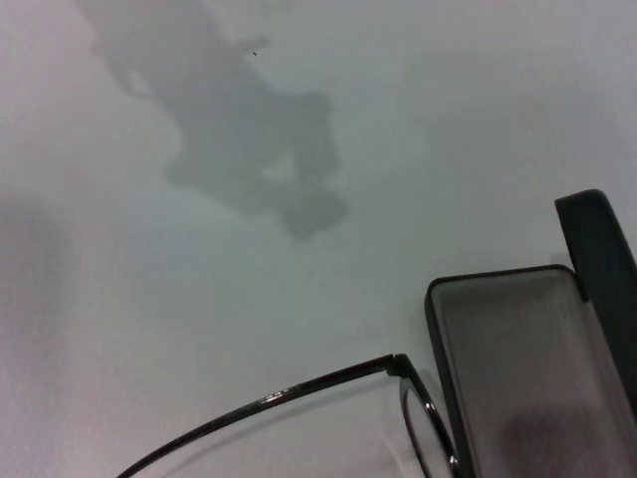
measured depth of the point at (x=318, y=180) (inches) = 12
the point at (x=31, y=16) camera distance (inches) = 15
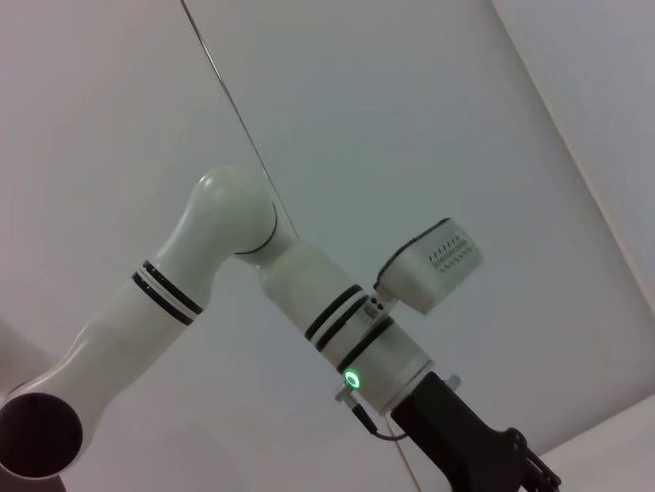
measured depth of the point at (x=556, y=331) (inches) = 32
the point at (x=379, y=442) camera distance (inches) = 31
